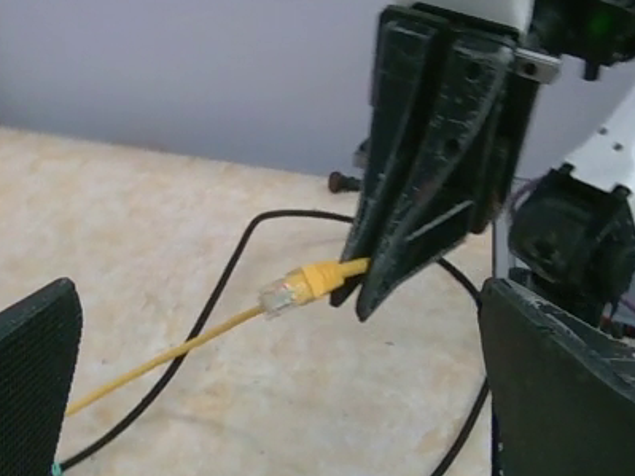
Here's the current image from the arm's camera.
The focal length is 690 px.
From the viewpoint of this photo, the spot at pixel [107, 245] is 688 mm away.
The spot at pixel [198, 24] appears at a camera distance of 848 mm.
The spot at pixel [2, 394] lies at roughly 105 mm from the camera.
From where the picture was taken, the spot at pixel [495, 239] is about 744 mm away.
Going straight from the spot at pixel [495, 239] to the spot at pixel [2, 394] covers 683 mm.
